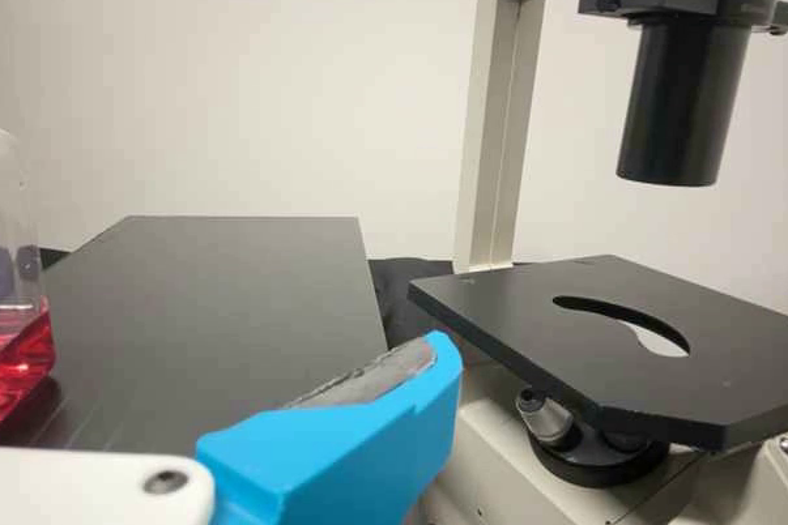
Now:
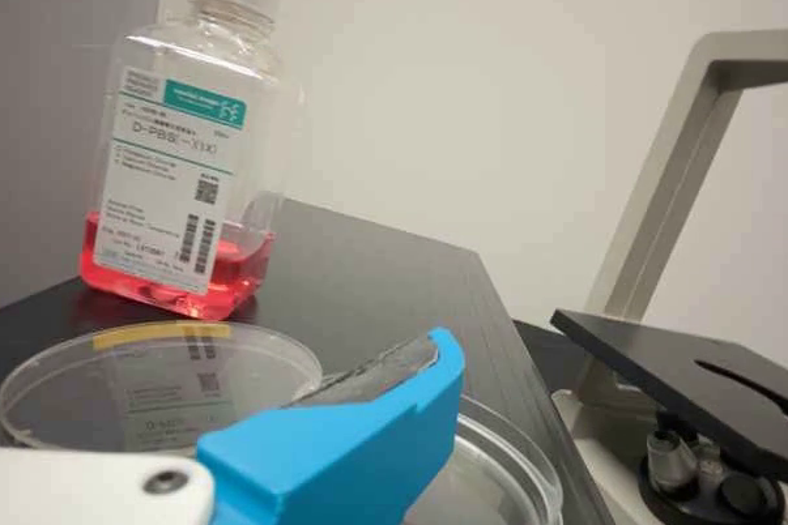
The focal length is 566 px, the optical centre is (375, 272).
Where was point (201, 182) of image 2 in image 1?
out of view
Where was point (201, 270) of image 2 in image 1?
out of view
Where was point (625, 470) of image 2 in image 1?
[516, 425]
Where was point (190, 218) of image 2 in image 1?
out of view
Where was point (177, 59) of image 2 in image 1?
out of view
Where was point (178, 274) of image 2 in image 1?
out of view
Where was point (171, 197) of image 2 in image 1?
out of view
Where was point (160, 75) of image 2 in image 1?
out of view
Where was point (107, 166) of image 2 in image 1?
out of view
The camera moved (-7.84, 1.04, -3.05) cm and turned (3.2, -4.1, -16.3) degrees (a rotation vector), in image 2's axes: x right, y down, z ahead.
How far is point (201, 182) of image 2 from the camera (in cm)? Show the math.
In image 1: out of view, so can't triangulate
Estimated depth ≈ 24.8 cm
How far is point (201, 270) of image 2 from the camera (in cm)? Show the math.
In image 1: out of view, so can't triangulate
Estimated depth ≈ 25.3 cm
